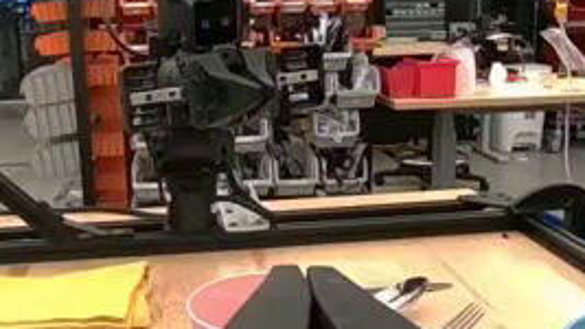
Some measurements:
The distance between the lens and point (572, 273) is 0.69 m.
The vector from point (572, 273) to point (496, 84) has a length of 2.00 m.
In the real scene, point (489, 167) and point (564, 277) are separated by 3.45 m, point to point.
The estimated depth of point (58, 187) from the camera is 2.68 m.
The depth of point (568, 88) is 2.61 m.
